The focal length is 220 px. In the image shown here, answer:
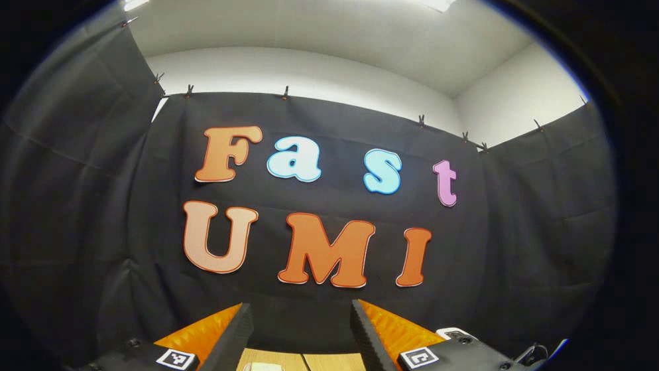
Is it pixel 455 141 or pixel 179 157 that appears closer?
pixel 179 157

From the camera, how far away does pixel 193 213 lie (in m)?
0.70

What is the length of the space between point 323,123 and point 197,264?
900mm

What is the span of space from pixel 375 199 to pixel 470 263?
674mm

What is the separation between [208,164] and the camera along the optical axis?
2.625 ft

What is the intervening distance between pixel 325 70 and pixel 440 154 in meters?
1.94

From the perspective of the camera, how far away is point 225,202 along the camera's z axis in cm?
75.0

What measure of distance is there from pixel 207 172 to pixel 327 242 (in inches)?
23.14

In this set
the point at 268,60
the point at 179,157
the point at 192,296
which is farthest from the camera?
the point at 268,60

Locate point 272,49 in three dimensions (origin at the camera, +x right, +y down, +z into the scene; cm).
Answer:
(-66.9, -218.9, 230.9)

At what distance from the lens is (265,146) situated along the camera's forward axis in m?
0.89

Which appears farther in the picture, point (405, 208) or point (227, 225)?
point (405, 208)

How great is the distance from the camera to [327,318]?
2.231 ft

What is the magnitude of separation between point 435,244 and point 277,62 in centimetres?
265.2

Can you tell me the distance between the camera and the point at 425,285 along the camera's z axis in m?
0.79

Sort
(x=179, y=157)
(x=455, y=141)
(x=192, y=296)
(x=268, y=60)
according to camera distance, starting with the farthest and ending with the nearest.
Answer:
(x=268, y=60)
(x=455, y=141)
(x=179, y=157)
(x=192, y=296)

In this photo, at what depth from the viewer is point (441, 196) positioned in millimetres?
941

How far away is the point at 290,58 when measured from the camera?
225.1cm

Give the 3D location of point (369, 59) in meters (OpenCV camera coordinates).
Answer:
(0.623, -1.958, 2.392)

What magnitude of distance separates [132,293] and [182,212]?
463 mm

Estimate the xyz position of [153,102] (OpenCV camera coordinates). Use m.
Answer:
(-0.955, -0.594, 0.813)

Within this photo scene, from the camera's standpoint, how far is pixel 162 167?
2.420 ft

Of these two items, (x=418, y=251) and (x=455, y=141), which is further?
(x=455, y=141)
